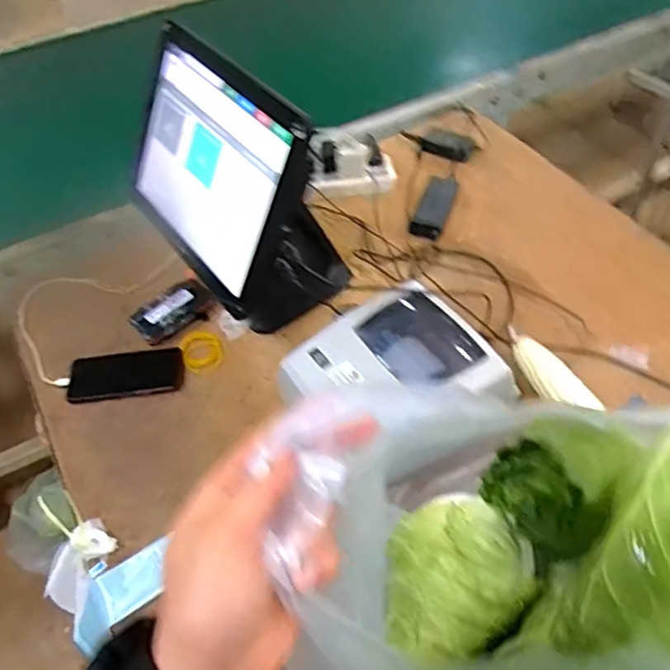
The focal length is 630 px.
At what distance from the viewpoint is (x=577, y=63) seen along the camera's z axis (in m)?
1.444

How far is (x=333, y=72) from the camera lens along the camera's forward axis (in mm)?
1801

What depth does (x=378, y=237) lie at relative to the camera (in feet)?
3.433

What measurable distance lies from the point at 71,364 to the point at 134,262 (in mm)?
366

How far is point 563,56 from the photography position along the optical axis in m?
1.409

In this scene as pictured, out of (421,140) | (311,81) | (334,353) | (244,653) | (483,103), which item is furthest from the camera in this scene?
(311,81)

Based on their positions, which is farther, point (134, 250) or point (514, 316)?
point (134, 250)

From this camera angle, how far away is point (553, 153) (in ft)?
7.657

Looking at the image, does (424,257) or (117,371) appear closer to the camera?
(117,371)

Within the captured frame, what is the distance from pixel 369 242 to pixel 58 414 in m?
0.541

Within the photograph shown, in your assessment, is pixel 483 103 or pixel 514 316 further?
pixel 483 103

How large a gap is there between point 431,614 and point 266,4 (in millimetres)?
1497

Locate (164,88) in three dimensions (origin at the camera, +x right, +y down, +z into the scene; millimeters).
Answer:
(-235, -340, 869)

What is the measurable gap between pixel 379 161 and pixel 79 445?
69.5 cm

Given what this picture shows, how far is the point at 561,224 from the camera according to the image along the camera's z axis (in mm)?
1100

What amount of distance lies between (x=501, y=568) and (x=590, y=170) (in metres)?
2.214

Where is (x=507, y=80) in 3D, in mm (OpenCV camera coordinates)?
(377, -557, 1380)

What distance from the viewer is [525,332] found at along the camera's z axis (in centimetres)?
92.1

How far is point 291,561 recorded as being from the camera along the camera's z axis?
1.044 ft

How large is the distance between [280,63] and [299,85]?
0.297ft

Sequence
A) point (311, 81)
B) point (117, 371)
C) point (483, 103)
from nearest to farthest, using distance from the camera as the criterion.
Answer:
point (117, 371)
point (483, 103)
point (311, 81)

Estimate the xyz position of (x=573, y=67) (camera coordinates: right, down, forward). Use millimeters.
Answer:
(544, -612, 1441)

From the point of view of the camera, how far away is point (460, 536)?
500 mm
